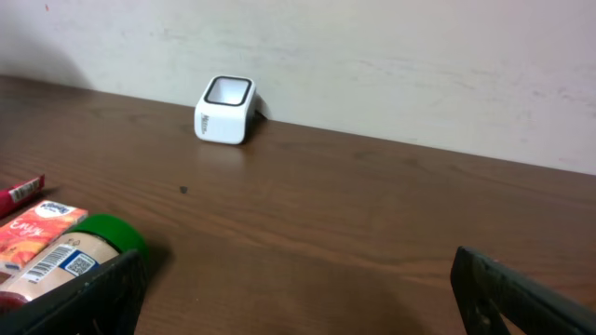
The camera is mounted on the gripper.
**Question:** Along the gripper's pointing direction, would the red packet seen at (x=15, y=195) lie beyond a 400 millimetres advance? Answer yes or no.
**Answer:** No.

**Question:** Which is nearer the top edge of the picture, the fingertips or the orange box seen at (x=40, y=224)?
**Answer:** The orange box seen at (x=40, y=224).

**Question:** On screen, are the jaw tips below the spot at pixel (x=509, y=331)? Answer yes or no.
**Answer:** No.

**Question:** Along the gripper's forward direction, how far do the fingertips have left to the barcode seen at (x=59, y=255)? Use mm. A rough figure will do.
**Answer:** About 93 millimetres.

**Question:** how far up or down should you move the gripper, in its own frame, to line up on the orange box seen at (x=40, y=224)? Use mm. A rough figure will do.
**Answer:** 99 millimetres down.

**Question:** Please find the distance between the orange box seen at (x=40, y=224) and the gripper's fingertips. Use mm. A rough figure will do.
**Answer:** About 311 millimetres.

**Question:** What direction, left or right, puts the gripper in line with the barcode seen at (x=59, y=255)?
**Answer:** Left.

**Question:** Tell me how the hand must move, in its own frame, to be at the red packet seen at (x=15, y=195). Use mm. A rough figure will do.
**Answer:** 311 millimetres to the left, 96 millimetres down, 213 millimetres forward.

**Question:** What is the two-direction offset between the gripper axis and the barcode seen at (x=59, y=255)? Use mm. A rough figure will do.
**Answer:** 168 millimetres to the left, 74 millimetres down.

